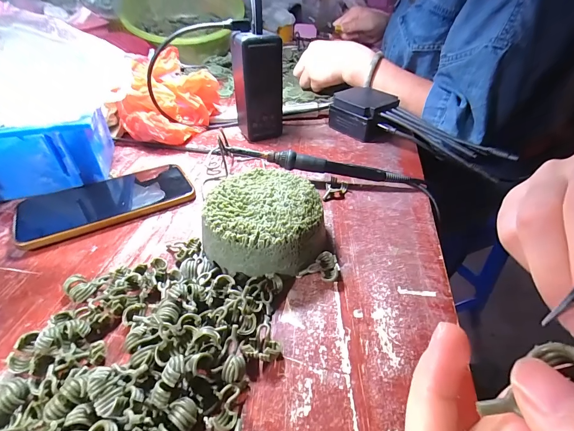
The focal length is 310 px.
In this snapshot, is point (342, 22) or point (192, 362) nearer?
point (192, 362)

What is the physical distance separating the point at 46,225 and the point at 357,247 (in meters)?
0.347

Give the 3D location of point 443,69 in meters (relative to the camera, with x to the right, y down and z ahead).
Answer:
(0.221, -0.206, 0.432)

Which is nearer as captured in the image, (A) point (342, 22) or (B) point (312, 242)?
(B) point (312, 242)

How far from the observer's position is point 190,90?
44.1 centimetres

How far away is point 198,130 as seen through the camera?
45.4cm

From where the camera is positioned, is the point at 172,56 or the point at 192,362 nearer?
the point at 192,362

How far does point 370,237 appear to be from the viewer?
0.287 meters

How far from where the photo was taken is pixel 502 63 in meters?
0.367

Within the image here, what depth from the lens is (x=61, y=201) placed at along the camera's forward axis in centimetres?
33.5

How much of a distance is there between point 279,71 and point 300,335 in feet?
1.076

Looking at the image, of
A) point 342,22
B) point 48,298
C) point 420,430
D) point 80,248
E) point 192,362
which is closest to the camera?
point 420,430

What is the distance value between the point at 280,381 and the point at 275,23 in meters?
0.949

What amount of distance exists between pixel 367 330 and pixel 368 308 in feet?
0.059

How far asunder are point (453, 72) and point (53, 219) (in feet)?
1.756

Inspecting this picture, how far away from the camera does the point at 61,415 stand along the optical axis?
0.163 m

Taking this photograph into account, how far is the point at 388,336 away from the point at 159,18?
33.78 inches

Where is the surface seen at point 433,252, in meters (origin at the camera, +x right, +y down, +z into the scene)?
(0.130, 0.033, 0.273)

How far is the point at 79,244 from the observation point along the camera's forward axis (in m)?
0.278

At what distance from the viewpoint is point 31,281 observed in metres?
0.246

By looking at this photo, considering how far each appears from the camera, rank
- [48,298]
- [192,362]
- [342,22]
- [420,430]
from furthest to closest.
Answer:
[342,22], [48,298], [192,362], [420,430]

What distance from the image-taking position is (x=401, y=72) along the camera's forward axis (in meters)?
0.477

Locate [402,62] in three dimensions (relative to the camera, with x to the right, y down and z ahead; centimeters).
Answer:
(18.9, -24.8, 49.7)
